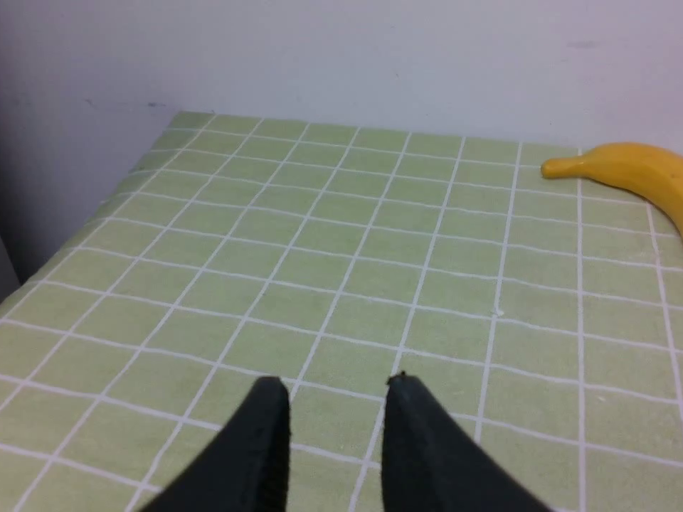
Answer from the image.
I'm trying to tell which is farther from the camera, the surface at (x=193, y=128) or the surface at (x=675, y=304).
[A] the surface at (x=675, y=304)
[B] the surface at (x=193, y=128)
B
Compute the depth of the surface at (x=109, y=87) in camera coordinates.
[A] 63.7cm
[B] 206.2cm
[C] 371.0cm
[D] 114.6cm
A
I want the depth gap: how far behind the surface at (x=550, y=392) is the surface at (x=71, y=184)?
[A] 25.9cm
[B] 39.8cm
B
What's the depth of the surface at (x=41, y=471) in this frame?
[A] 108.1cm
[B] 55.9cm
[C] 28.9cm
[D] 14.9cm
C
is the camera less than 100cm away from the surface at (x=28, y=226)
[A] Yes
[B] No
A
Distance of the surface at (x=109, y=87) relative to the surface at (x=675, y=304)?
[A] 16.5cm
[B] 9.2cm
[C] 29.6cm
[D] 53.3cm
D
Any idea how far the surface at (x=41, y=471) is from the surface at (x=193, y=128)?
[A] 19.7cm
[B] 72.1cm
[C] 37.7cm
C
